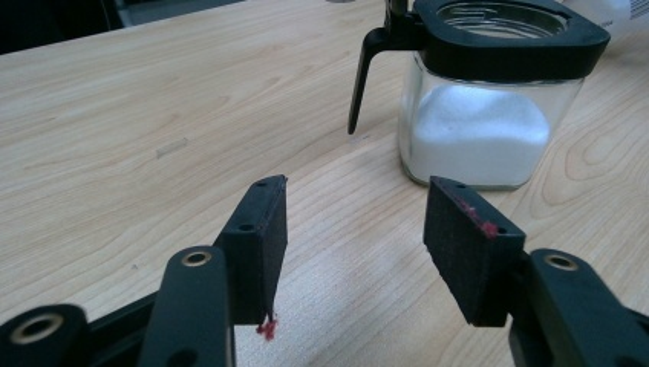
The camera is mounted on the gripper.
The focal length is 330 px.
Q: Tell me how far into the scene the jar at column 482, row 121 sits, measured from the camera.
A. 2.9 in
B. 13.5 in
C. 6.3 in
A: C.
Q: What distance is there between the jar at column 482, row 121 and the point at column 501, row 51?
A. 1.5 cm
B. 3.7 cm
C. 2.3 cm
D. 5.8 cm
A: B.
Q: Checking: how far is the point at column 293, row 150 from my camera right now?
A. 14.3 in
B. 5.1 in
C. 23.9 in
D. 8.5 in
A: D.
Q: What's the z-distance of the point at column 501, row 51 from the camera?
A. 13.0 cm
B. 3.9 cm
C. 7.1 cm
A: A.
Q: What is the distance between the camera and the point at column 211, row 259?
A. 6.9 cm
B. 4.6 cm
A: A.
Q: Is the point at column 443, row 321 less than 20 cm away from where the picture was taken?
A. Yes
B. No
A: A.
